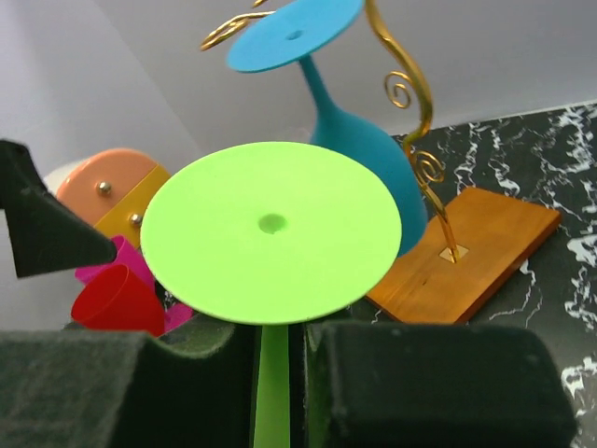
camera-to-pixel [444, 240] distance	446 mm
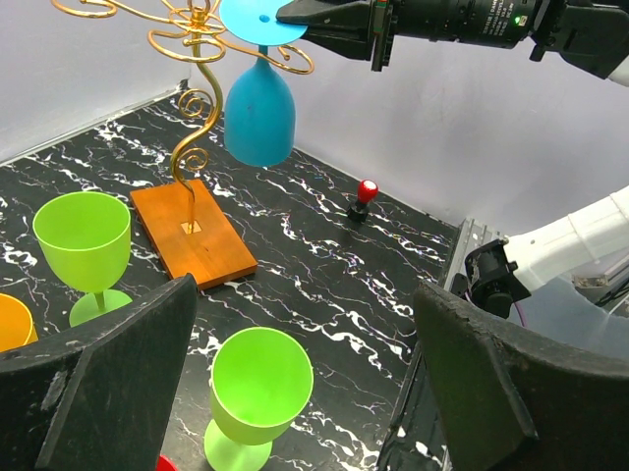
camera-to-pixel [281, 172] distance	785 mm
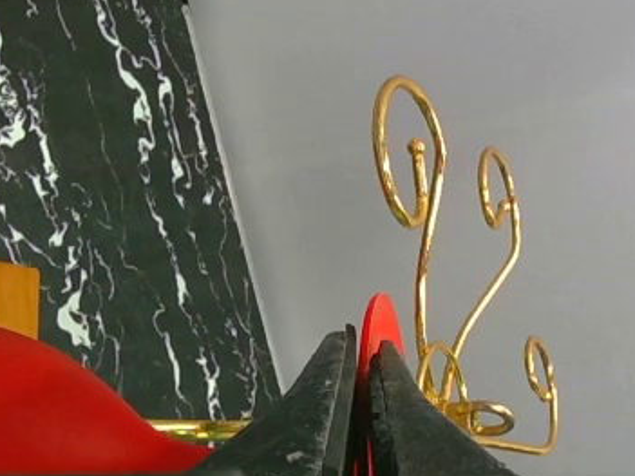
camera-to-pixel [417, 444] distance	84 mm
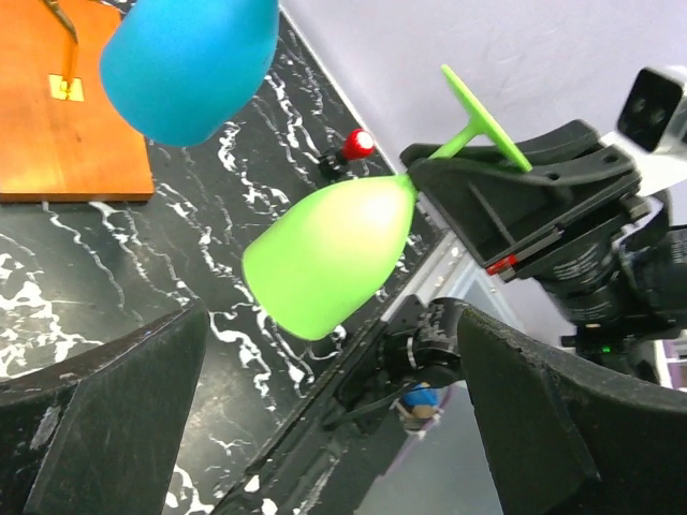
camera-to-pixel [370, 306] distance	554 mm
